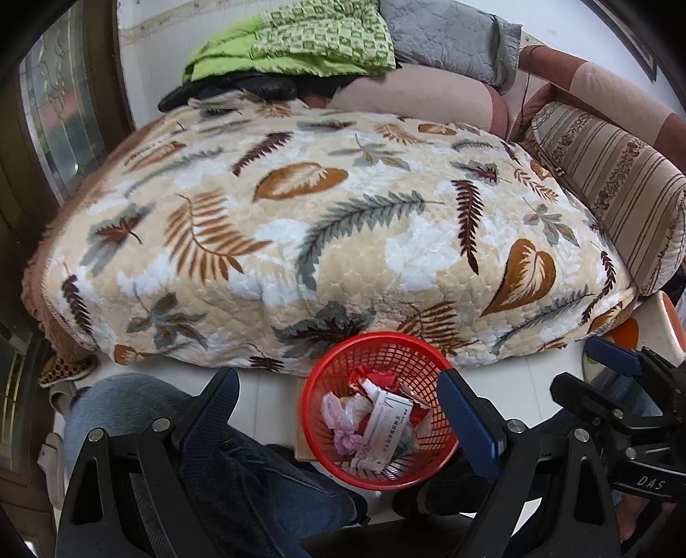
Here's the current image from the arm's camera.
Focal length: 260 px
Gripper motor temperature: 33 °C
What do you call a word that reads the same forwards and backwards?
It is called a palindrome.
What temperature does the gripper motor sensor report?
The gripper motor sensor reports 33 °C.
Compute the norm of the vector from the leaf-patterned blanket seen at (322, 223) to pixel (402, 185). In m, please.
0.163m.
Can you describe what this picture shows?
A person in jeans sits facing a piece of furniture draped in a patterned cover, with a basket of rubbish on the floor between the black jaws of a gripper.
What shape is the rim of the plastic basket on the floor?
The rim of the basket is round.
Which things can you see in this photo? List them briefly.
Patterned cover, cushions, folded bedding, basket with litter, jeans, gripper, shoes
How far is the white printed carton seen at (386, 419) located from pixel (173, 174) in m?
0.542m.
